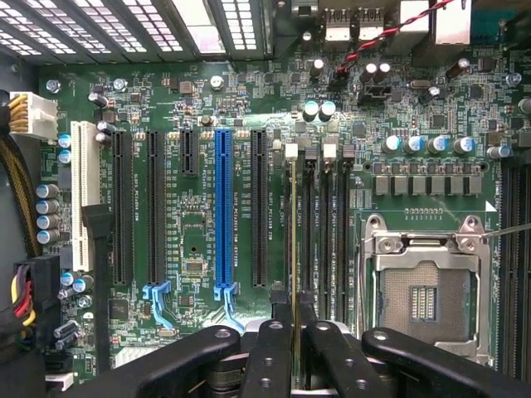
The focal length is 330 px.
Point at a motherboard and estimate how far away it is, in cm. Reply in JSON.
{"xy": [250, 178], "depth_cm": 19.6}
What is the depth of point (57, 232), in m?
0.20
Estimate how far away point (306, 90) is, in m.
0.19
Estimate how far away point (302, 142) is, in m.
0.19
